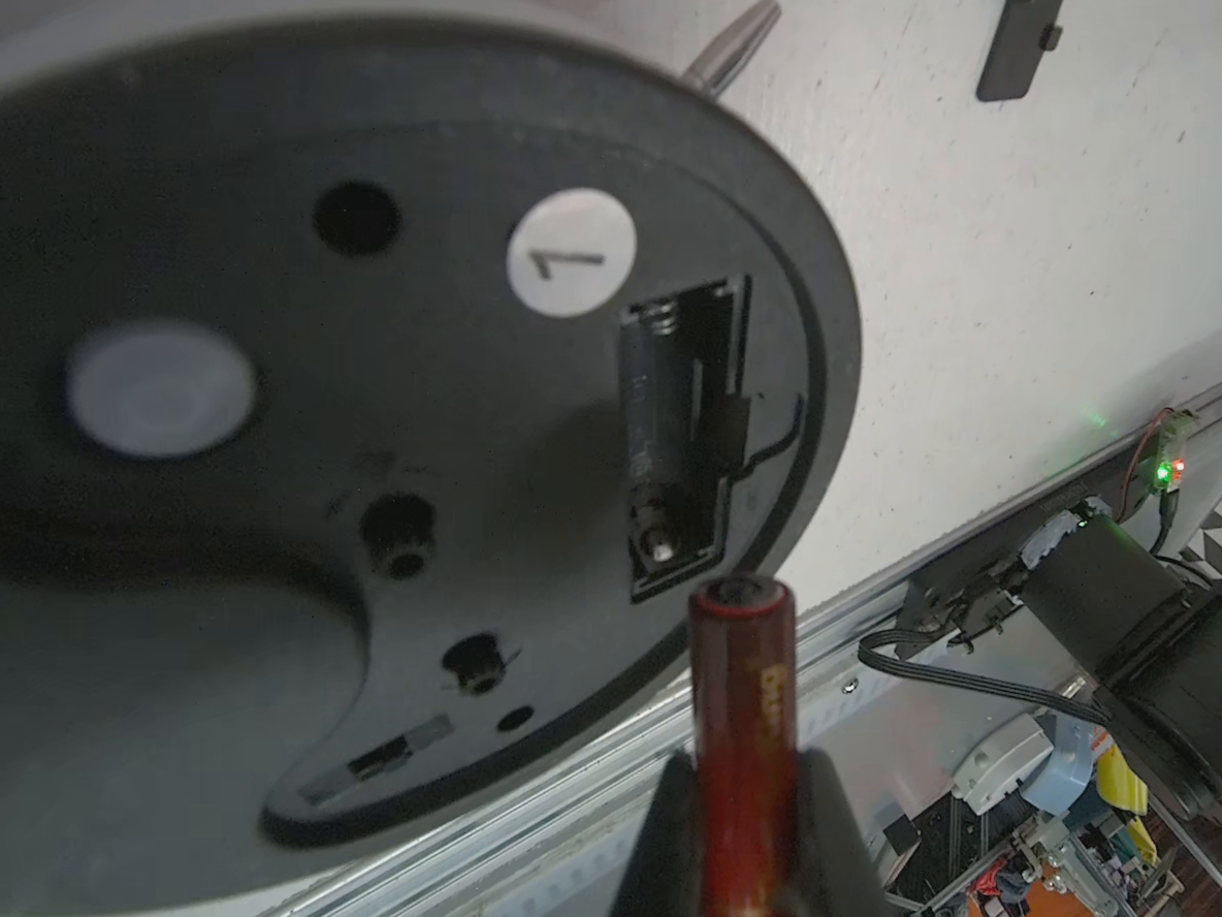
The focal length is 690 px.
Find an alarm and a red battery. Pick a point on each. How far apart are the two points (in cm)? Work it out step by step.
Alarm: at (197, 409), depth ≈ 5.6 cm
Red battery: at (737, 714), depth ≈ 8.0 cm
Offset in the image plane ≈ 5.7 cm
Depth offset = 8.0 - 5.6 = 2.4 cm
Total distance = sqrt(offset in the image plane^2 + depth offset^2) = sqrt(5.7^2 + 2.4^2) = 6.2 cm
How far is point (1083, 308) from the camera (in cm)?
27.5
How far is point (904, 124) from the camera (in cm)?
16.3
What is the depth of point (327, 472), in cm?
6.5
